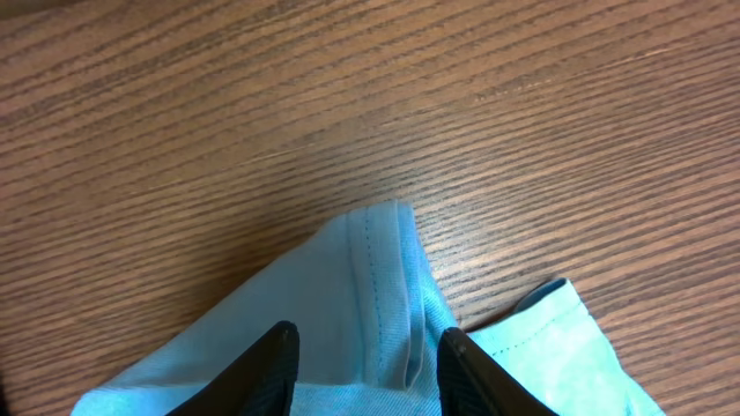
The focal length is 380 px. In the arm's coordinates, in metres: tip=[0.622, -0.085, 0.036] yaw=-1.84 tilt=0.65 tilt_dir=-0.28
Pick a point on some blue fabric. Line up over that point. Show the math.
Blue fabric: at (350, 287)
Spot straight below the gripper: (367, 328)
Error right in the picture ≈ -0.006 m
Error up in the picture ≈ 0.013 m
Picture right, in the arm's axes = (cos(yaw), sin(yaw)) = (cos(-1.84), sin(-1.84)) = (-0.266, -0.964)
Picture up, in the arm's axes = (-sin(yaw), cos(yaw)) = (0.964, -0.266)
Move = error right × picture right + error up × picture up = -0.006 × (-0.266, -0.964) + 0.013 × (0.964, -0.266) = (0.014, 0.002) m
Target = tip + move = (0.622, -0.085) + (0.014, 0.002) = (0.636, -0.083) m
Distance to move = √(0.014² + 0.002²) = 0.014 m
Lined up already (within 0.02 m)? 0.014 < 0.02, so yes
